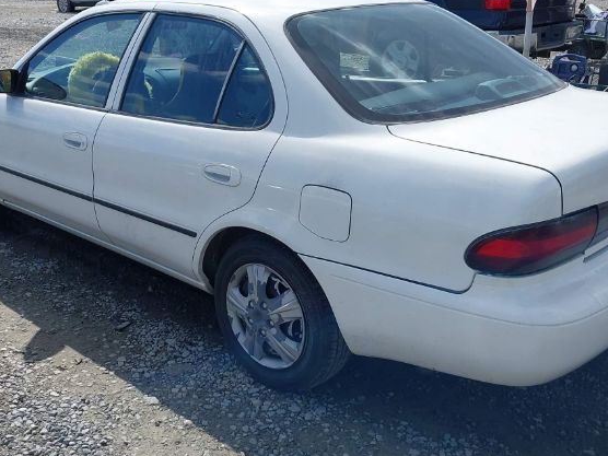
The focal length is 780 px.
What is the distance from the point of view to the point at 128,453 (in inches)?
120

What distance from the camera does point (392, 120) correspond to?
3023 millimetres

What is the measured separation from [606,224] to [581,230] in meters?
0.20

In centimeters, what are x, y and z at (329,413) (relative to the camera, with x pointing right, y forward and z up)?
(11, 332, -78)

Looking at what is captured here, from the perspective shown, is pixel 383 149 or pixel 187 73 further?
pixel 187 73

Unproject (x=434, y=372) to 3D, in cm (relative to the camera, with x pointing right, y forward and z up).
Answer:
(60, 363, -66)

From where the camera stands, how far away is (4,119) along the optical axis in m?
4.49

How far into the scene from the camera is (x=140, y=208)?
3714mm

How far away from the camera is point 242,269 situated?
3389mm

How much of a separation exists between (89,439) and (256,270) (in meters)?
0.96

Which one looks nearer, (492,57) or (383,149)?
(383,149)

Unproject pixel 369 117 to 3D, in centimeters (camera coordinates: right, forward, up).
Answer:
(25, 302, 43)

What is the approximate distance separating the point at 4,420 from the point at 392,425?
1620 mm

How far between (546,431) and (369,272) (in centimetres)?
104

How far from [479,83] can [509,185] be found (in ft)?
3.49

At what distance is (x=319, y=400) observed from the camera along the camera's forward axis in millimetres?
3408

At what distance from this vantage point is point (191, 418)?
3278 millimetres

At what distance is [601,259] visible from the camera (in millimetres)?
2890

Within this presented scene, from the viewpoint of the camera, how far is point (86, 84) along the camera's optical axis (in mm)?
4103

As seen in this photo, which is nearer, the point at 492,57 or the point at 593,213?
the point at 593,213

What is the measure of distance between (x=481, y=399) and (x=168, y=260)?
1560mm
